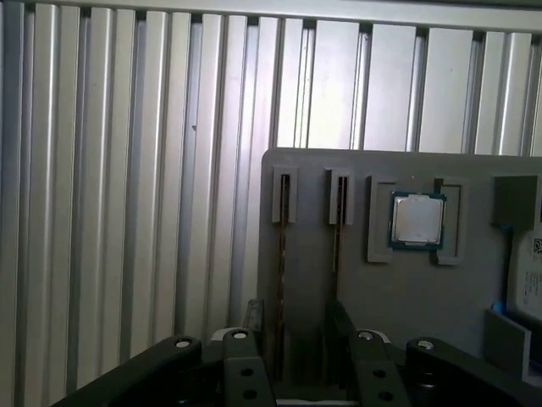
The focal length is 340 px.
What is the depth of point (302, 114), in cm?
23.4
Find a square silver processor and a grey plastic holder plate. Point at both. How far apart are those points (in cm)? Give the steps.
Square silver processor: pixel (418, 214), depth ≈ 21.7 cm
Grey plastic holder plate: pixel (407, 294), depth ≈ 23.1 cm
Offset across the image ≈ 5.6 cm
Depth offset = 23.1 − 21.7 = 1.4 cm
Total distance = √(offset across the image² + depth offset²) = √(5.6² + 1.4²) = 5.8 cm
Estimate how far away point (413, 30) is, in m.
0.229
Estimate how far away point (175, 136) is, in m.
0.238
